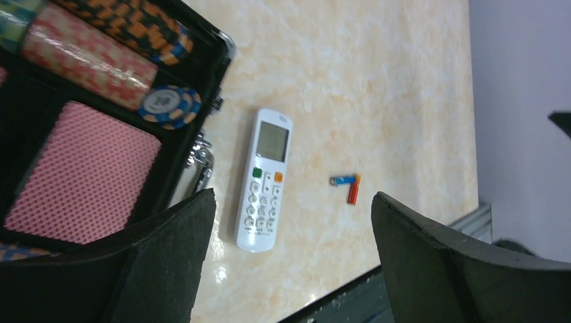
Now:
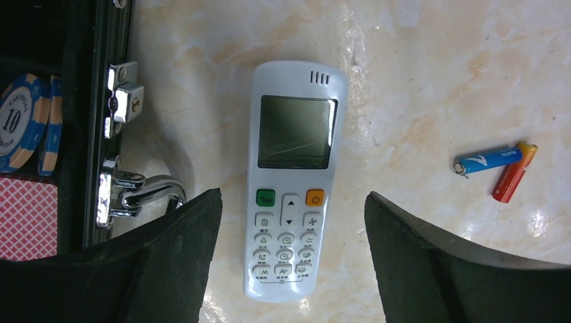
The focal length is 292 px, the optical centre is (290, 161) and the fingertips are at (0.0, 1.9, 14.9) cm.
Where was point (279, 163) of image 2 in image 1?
[265, 155]
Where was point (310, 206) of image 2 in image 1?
[276, 182]
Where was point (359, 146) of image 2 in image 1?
[291, 163]
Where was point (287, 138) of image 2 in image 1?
[269, 144]
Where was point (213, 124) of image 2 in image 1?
[228, 136]
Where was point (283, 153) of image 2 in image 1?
[266, 151]
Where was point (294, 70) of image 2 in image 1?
[274, 113]
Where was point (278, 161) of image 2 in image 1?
[264, 154]
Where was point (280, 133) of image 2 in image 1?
[266, 141]
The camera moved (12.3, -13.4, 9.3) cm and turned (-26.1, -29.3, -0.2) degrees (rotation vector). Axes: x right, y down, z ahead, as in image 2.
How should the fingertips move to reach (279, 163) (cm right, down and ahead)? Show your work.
Match in image 1: (265, 155)
Lens distortion: small
With the camera's turn undone = (265, 155) rotated by (26.1, 29.3, 0.2) degrees = (433, -1)
Disparity in y = -1 - 163 = -164 px
Pixels from centre = -1 - 161 = -162 px
Depth = (focal length × move down - pixels from centre × move ahead) / disparity = (292 × (-13.4) - (-162) × 9.3) / (-164) = (-3912.8 - (-1506.6)) / (-164) = -2406.2 / (-164) = 14.7 cm
Right of the camera = (x - centre x) × depth / focal length = (279 - 290) × 14.7 / 292 = -0.6 cm
Down from the camera = (y - centre y) × depth / focal length = (163 - 161) × 14.7 / 292 = 0.1 cm
Offset = (right, down, depth) - fingertips = (-0.6, 0.1, 14.7) - (0.0, 1.9, 14.9) = (-0.6, -1.8, -0.2) cm
Between the fingers? maybe
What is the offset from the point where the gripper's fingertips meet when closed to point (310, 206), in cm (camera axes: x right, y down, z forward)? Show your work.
Match in image 1: (276, 182)
Lens distortion: small
With the camera's turn undone = (276, 182) rotated by (26.1, 29.3, 0.2) degrees = (445, 34)
Disparity in y = 34 - 206 = -172 px
Pixels from centre = 34 - 161 = -127 px
Depth = (focal length × move down - pixels from centre × move ahead) / disparity = (292 × (-13.4) - (-127) × 9.3) / (-172) = (-3912.8 - (-1181.1)) / (-172) = -2731.7 / (-172) = 15.9 cm
Right of the camera = (x - centre x) × depth / focal length = (310 - 290) × 15.9 / 292 = 1.1 cm
Down from the camera = (y - centre y) × depth / focal length = (206 - 161) × 15.9 / 292 = 2.5 cm
Offset = (right, down, depth) - fingertips = (1.1, 2.5, 15.9) - (0.0, 1.9, 14.9) = (1.1, 0.6, 1.0) cm
Between the fingers? maybe
